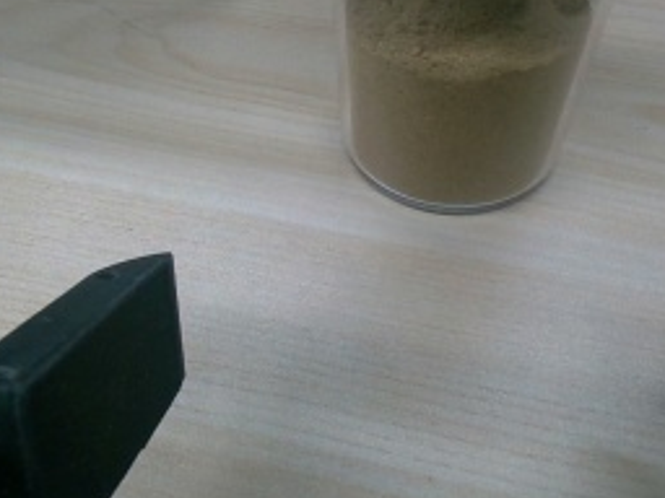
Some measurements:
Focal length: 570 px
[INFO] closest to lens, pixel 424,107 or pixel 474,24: pixel 474,24
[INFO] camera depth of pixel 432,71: 15.6 centimeters
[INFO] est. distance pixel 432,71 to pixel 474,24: 1.8 centimeters
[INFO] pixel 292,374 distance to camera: 16.5 centimeters
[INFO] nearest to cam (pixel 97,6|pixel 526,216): pixel 526,216
